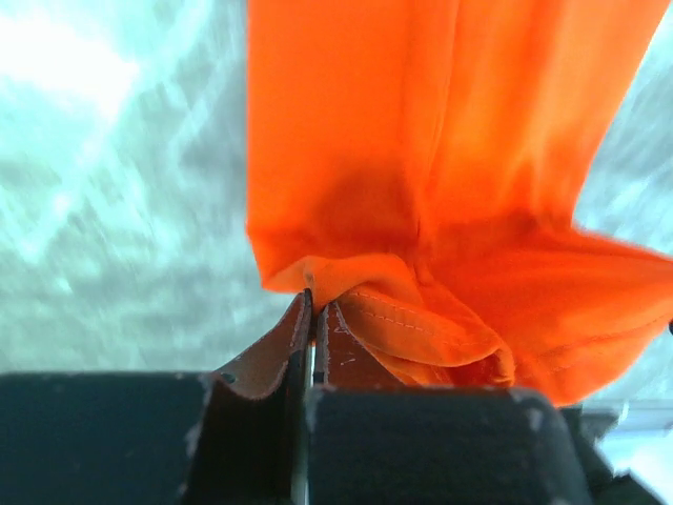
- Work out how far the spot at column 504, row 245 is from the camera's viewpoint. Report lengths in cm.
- 24.8 cm
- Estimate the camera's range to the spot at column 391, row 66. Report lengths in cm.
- 18.3 cm
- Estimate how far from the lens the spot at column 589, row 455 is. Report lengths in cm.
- 45.8 cm
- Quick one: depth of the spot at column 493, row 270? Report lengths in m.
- 0.231 m
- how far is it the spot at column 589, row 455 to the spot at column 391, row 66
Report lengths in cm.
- 49.0 cm
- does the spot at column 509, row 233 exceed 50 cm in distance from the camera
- no
